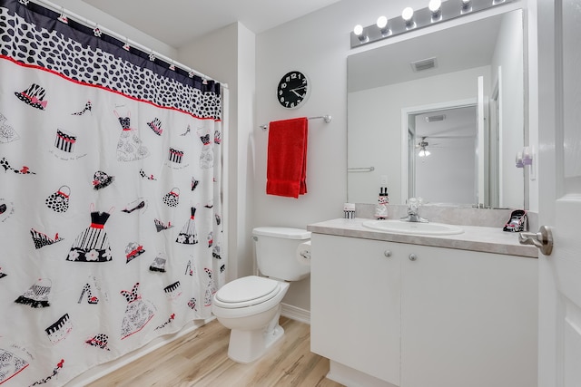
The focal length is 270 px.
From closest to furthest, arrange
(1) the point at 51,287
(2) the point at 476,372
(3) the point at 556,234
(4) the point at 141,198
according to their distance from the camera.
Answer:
(3) the point at 556,234 < (2) the point at 476,372 < (1) the point at 51,287 < (4) the point at 141,198

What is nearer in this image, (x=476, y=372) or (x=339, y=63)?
(x=476, y=372)

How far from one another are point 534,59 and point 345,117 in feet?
3.34

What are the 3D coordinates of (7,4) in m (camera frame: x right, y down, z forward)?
(-1.21, -0.81, 1.17)

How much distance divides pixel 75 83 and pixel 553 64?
1.86 metres

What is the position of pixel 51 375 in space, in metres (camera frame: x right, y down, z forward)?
(-1.15, 0.88, 1.31)

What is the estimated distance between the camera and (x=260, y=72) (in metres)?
2.38

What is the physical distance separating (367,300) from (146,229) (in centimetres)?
137

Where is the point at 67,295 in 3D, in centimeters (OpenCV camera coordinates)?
(-112, 51, 137)

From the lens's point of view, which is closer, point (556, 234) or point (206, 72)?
point (556, 234)

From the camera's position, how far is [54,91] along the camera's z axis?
1.32 meters

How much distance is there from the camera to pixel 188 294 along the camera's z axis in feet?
6.42

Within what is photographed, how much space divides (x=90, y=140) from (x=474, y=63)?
2149 millimetres

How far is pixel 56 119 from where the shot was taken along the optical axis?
133 cm

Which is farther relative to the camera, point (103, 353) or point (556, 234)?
point (103, 353)

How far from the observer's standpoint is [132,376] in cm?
152

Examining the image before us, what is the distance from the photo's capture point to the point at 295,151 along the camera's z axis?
206 centimetres

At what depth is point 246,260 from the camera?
2318 mm

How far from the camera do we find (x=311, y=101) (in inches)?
82.8

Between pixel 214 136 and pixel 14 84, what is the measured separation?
1.14m

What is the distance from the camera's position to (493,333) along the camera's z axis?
3.43 ft

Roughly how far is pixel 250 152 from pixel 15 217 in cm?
152

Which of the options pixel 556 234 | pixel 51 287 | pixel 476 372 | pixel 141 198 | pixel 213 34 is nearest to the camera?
pixel 556 234
